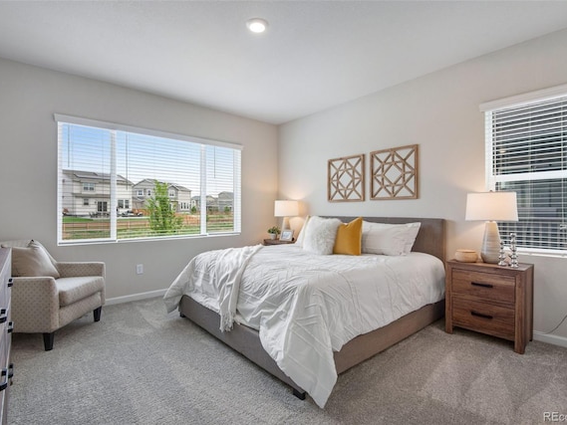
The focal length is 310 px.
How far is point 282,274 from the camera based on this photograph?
7.17ft

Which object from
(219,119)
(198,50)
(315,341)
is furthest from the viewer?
(219,119)

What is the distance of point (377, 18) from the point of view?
7.78 ft

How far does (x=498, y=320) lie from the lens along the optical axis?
97.6 inches

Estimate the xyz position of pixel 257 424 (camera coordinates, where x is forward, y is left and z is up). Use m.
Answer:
(1.63, 0.14, -1.13)

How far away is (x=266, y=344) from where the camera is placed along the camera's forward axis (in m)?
1.96

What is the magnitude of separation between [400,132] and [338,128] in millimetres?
963

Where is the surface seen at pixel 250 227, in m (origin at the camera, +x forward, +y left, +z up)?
(4.99, 0.53, -0.24)

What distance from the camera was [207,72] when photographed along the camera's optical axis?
332 centimetres

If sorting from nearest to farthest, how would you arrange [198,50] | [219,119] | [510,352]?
[510,352], [198,50], [219,119]

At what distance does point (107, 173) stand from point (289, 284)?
287cm

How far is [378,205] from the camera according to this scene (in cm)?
386

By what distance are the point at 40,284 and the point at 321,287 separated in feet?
7.37

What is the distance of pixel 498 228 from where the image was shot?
290cm

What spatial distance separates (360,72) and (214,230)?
292 centimetres

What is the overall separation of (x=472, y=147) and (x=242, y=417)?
10.1 ft

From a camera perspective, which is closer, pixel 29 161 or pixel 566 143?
pixel 566 143

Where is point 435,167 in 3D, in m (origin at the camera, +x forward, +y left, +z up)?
(3.31, -1.67, 0.49)

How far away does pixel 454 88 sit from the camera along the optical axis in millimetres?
3145

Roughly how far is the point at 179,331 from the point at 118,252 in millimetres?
1480

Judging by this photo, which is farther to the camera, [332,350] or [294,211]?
[294,211]

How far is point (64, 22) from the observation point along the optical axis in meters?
2.46

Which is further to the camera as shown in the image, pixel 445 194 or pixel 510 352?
pixel 445 194
